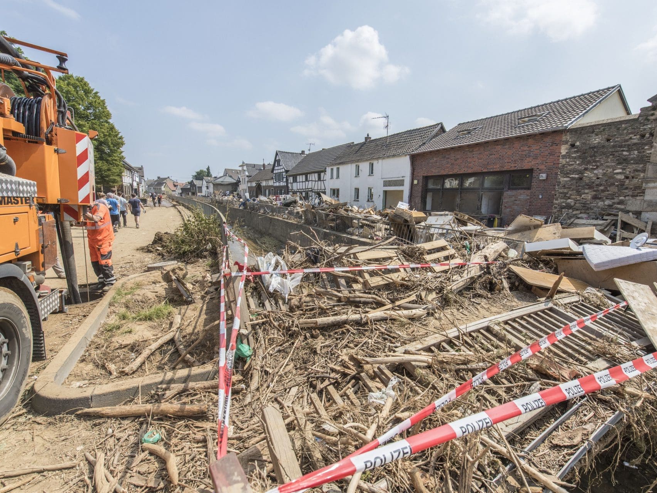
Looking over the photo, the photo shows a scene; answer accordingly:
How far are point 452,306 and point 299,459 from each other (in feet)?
12.5

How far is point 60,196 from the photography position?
4113 mm

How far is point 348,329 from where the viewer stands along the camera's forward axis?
3.93 meters

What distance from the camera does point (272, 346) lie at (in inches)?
140

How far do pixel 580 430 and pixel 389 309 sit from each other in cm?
245

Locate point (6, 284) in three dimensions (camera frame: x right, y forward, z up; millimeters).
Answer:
(-2989, 2891, -356)

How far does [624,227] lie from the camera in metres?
11.3

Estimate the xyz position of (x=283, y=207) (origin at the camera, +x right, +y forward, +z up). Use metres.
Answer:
(-2.91, 19.77, 2.55)

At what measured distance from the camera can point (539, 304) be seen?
4.78 metres

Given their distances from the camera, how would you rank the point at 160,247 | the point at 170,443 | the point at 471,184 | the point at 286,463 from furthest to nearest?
the point at 471,184 > the point at 160,247 > the point at 170,443 > the point at 286,463

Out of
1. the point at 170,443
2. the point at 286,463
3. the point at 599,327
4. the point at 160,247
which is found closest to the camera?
the point at 286,463

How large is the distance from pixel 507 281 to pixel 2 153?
7.92 metres

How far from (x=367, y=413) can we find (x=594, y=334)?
368 cm

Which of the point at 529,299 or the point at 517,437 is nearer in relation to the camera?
the point at 517,437

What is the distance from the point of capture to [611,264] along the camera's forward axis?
5.42 metres

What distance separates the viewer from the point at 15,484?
2.14m

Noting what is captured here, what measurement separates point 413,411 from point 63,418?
3.06 meters

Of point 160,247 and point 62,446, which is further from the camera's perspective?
point 160,247

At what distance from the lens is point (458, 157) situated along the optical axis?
668 inches

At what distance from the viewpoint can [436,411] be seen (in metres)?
2.40

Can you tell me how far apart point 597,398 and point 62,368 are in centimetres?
548

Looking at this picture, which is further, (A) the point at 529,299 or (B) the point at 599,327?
(A) the point at 529,299

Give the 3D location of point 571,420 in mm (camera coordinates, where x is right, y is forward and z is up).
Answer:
(2270, 2691, -1613)
